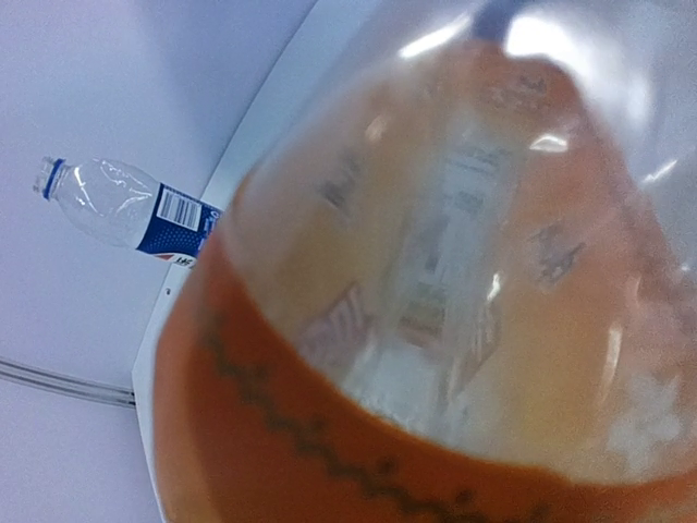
Operator: What distance is the surface at x=155, y=110 from the camera at? I need it in centimetres.
Robot: 51.5
Operator: What distance is the surface at x=284, y=84 from the camera at? I need it in centimetres.
Robot: 51.2
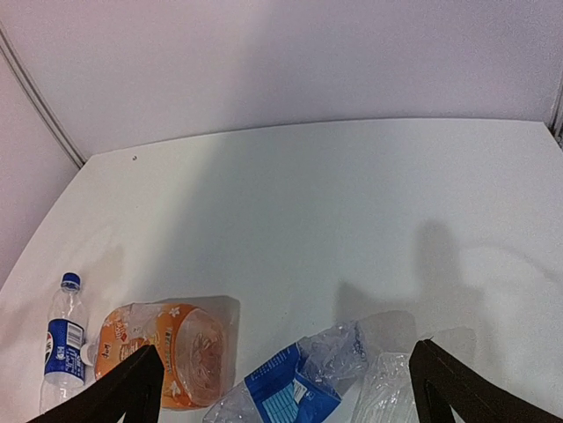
Operator: What distance is the surface at x=126, y=51 from the camera at? I need it in centimetres.
Robot: 47.8
Operator: What distance is the surface at x=164, y=39 from the camera at? I need it in centimetres.
Robot: 45.3
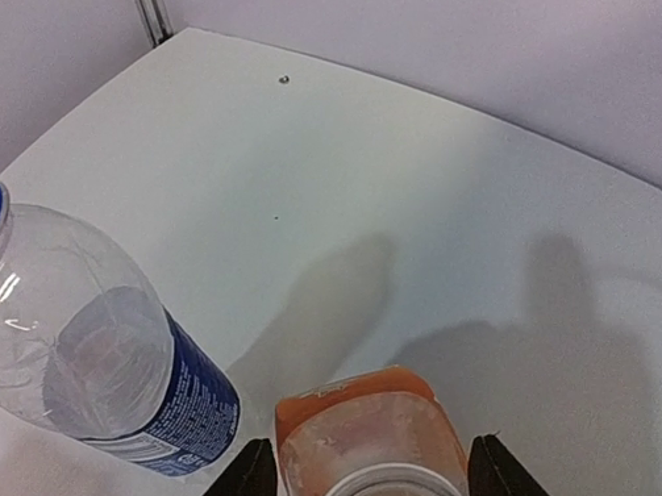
Operator: What distance is the surface at x=283, y=291 from the camera at? I need it in centimetres.
Robot: 31.5
Operator: What distance is the surface at x=442, y=236 from the camera at? I need it in centimetres.
Robot: 32.7
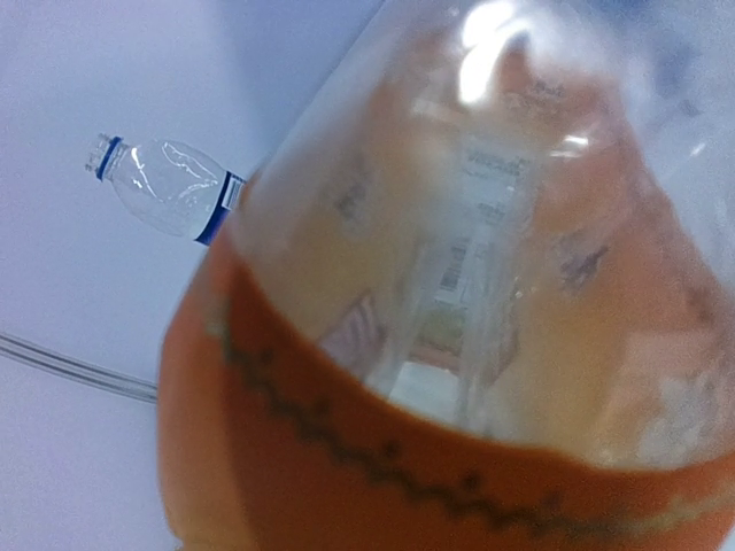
Operator: What distance is the surface at x=169, y=84 from the camera at? I need it in centimetres.
Robot: 48.8
Operator: What distance is the surface at x=54, y=223 from the camera at? I need it in centimetres.
Robot: 48.8
